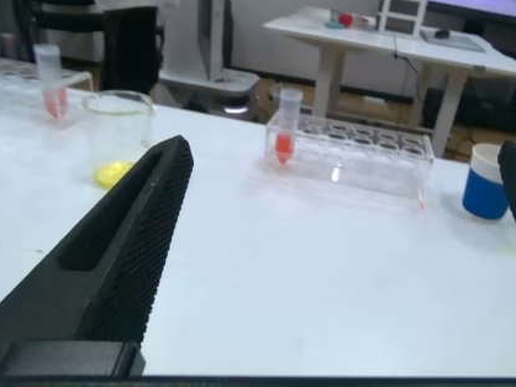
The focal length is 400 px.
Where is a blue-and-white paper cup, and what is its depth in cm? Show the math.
Pixel: (484, 193)
Edges: (485, 145), (485, 218)
Size in pixels = 218 - 145 = 73 px
Actual size ~ 10.3 cm
Depth = focal length * actual size / size in pixels = 400 * 10.3 / 73 = 56.4 cm
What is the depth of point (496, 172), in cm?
52.0
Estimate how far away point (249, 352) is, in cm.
33.4
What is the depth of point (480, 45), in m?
2.23
